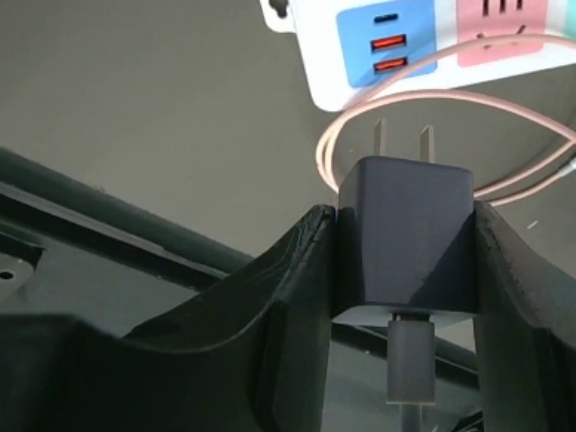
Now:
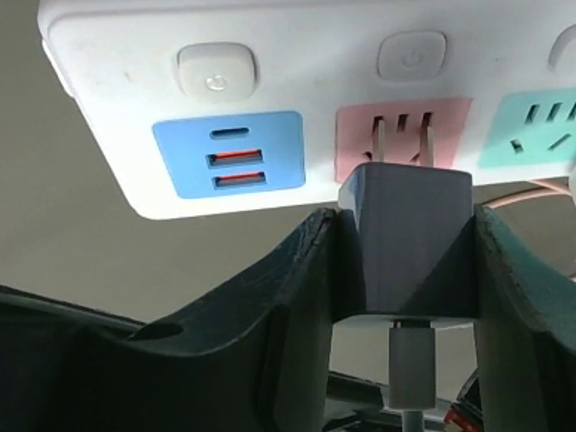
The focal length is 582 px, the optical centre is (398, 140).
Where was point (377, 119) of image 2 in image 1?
[485, 0]
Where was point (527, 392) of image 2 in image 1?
on the gripper
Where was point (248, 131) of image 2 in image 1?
[398, 16]
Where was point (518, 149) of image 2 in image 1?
out of view
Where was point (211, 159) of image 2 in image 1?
[373, 45]
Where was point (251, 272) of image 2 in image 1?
on the gripper
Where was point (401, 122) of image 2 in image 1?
[502, 2]
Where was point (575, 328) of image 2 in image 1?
on the gripper
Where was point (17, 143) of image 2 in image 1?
[225, 81]
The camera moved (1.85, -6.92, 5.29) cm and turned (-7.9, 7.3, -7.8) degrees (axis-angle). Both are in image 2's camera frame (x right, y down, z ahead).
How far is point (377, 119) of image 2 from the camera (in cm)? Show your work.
In image 1: (485, 0)
Lens distortion: small
Without the rotation = (485, 0) rotated by (7.9, -7.3, 7.8) degrees = (437, -77)
Parallax in y = -77 - 119 = -196 px
Pixels from centre = -77 - 140 = -217 px
Depth = (focal length * move down - pixels from centre * move ahead) / parallax = (582 * (-6.92) - (-217) * 5.29) / (-196) = (-4027.44 - (-1147.93)) / (-196) = -2879.51 / (-196) = 14.7 cm
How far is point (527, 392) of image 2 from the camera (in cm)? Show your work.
In image 1: it moves with the camera, so can't triangulate
Depth ≈ 6.8 cm
